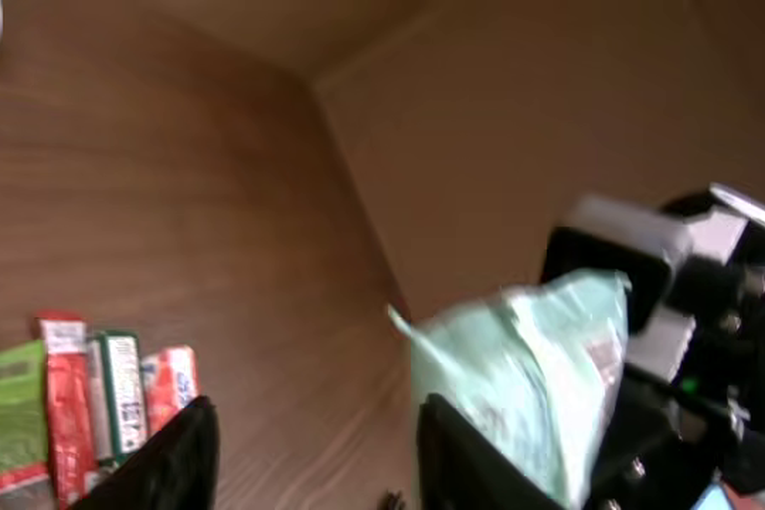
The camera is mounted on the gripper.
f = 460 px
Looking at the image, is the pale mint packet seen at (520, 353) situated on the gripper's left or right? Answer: right
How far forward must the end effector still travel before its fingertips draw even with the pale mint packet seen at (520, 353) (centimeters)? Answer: approximately 2.7 centimeters
